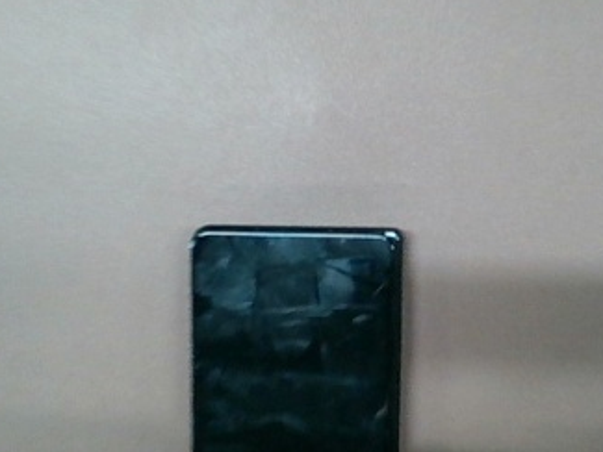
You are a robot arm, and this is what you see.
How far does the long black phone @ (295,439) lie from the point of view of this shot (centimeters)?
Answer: 24.0 centimeters from the camera.
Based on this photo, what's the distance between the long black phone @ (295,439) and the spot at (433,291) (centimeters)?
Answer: The distance is about 6.8 centimeters.
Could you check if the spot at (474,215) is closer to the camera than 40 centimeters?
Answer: Yes
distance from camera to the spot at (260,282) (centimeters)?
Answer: That's 24.2 centimeters.
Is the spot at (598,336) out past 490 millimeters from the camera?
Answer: No
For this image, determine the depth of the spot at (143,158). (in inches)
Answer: Looks like 10.1 inches.
